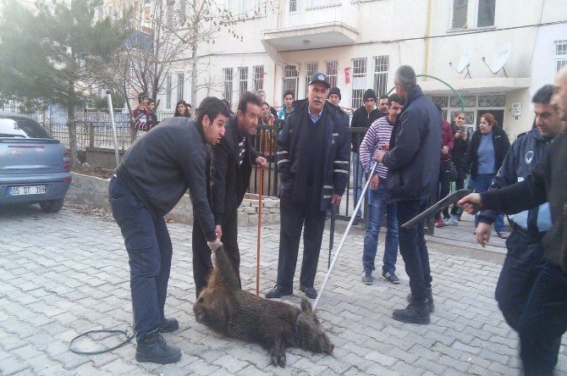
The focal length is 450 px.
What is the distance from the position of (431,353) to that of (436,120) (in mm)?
2135

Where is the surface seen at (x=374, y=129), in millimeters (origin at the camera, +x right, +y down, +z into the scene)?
(1120, -724, 5516)

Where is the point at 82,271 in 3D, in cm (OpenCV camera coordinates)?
(-245, 102, 546)

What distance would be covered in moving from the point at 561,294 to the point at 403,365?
138 cm

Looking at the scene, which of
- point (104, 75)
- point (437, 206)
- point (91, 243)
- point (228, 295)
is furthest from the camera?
point (104, 75)

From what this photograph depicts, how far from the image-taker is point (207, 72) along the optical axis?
65.6ft

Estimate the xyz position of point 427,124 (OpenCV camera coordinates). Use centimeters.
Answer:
(138, -60, 427)

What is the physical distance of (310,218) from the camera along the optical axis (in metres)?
4.89

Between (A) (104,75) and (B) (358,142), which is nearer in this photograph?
(B) (358,142)

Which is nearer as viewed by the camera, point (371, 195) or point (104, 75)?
point (371, 195)

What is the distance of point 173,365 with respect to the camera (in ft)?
11.1

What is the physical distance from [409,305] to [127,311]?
2.74 m

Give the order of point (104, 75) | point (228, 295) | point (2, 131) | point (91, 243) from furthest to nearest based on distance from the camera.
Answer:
point (104, 75), point (2, 131), point (91, 243), point (228, 295)

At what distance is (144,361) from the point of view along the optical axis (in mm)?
3395

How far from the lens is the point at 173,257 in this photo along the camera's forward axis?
6203 millimetres

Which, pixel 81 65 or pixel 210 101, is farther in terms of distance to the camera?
pixel 81 65

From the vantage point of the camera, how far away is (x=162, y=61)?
38.1 feet

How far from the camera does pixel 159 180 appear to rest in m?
3.49

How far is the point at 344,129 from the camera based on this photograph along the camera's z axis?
4883 mm

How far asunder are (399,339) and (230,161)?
2.23 m

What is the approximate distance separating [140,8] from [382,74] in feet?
27.1

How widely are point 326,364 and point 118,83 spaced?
10.4 metres

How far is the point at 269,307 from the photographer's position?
3766 millimetres
